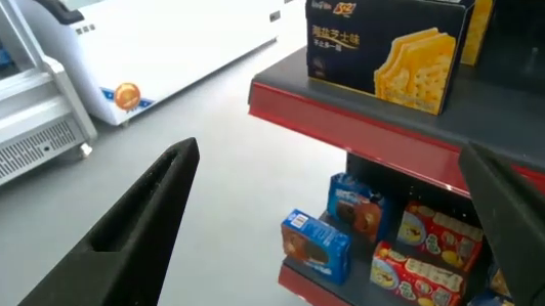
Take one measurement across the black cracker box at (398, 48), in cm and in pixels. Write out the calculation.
Real size ≈ 15.3 cm
Edge pixels: (308, 38), (459, 56)
Apparent size = sqrt((459 - 308)^2 + (56 - 38)^2) = 152 px
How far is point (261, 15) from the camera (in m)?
2.431
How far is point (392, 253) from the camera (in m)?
0.576
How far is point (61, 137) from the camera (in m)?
1.511
